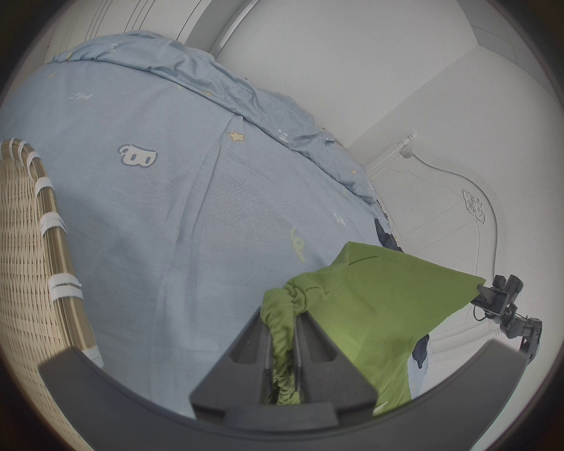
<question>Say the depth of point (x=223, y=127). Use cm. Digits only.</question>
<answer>26</answer>
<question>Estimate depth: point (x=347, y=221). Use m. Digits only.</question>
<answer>0.41</answer>
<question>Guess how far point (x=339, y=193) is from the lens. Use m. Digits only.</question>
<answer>0.48</answer>
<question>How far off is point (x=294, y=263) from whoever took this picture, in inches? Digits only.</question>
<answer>8</answer>
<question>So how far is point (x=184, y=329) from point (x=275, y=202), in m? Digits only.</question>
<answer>0.20</answer>
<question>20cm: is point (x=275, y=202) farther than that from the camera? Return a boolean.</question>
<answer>true</answer>
